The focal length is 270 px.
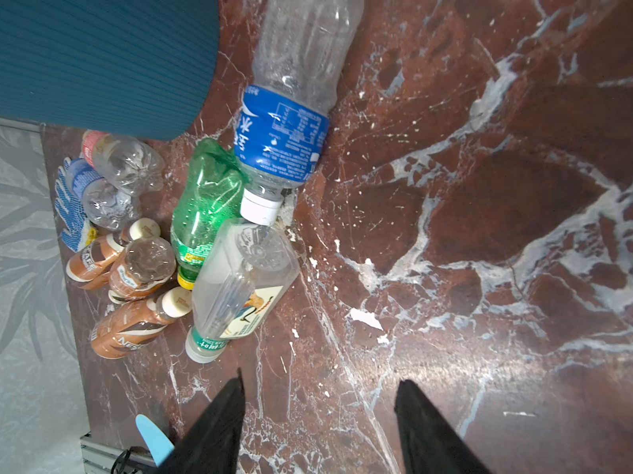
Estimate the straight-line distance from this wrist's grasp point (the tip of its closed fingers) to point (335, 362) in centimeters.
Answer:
14.4

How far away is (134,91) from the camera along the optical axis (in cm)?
25.1

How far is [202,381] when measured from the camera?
0.34 meters

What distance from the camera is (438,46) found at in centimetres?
17.4

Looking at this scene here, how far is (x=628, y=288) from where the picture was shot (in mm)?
133

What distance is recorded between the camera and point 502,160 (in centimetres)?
15.9

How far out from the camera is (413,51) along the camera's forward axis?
18.3 centimetres

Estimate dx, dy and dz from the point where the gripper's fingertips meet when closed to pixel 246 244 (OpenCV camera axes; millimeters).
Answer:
(-51, -46, 106)

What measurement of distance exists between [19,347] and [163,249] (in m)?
0.56

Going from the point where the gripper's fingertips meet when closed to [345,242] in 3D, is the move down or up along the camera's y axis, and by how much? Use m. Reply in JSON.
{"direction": "up", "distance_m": 0.047}

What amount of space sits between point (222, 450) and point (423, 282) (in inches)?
6.00

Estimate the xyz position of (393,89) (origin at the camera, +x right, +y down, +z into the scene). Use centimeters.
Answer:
(5.5, -9.8, 19.1)

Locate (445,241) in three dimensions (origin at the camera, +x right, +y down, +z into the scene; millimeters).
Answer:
(85, 3, 178)

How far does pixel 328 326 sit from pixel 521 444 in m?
0.14

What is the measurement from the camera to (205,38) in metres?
0.27

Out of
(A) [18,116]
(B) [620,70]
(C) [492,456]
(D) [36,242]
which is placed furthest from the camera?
(D) [36,242]

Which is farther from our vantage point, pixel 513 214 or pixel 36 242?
pixel 36 242

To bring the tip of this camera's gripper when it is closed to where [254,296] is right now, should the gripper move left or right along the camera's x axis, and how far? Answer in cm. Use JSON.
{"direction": "left", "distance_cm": 4.4}

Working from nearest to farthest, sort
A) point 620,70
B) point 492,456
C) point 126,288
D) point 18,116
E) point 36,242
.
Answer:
point 620,70, point 492,456, point 18,116, point 126,288, point 36,242

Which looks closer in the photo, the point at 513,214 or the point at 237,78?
the point at 513,214

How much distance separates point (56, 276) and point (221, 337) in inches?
27.76

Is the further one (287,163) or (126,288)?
(126,288)

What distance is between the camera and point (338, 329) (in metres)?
0.23

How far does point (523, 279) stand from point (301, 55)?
183mm

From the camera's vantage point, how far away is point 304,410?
0.817ft

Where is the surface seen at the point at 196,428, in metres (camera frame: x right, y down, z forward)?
(-0.032, 0.048, 0.071)

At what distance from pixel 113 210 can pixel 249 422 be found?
0.31 m
